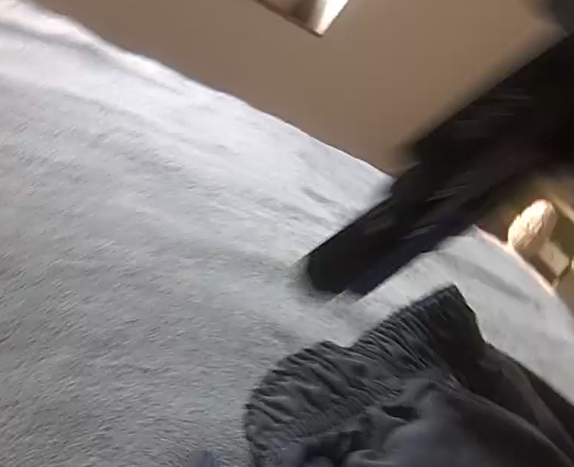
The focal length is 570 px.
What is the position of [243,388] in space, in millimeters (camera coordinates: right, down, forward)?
(-15, 54, 194)

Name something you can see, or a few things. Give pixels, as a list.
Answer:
- crumpled black garment (419, 420)

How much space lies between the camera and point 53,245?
199 mm

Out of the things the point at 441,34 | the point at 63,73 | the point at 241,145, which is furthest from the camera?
the point at 441,34

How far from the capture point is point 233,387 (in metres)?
0.190

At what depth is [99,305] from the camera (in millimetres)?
185

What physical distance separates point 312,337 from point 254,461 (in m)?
0.101

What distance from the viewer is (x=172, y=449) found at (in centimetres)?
15.0

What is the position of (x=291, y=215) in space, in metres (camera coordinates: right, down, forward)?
(0.003, -0.013, 0.390)

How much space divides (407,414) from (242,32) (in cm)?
125.9

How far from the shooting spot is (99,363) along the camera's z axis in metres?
0.162

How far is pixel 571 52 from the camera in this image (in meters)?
0.145

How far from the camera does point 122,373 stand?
16.5 cm

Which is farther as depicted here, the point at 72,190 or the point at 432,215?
the point at 72,190

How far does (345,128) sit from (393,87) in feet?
0.619

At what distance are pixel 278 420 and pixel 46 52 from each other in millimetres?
348

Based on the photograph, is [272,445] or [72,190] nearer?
[272,445]

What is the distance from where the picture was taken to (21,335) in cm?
15.2
